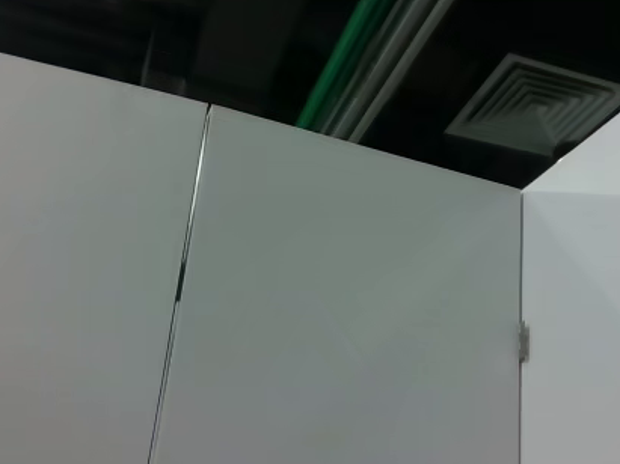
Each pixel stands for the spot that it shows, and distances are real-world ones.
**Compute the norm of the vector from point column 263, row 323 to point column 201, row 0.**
About 2.546 m.

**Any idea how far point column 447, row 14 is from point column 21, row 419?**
Looks like 2.629 m.

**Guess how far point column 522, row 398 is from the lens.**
The depth is 1.012 m.

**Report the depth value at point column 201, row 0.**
Looks like 3.292 m.

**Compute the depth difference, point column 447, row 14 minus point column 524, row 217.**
2.070 m more distance.

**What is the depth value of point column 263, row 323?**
Close to 0.939 m.

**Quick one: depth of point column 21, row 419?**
Its depth is about 0.828 m.

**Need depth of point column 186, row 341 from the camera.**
That's 0.905 m.

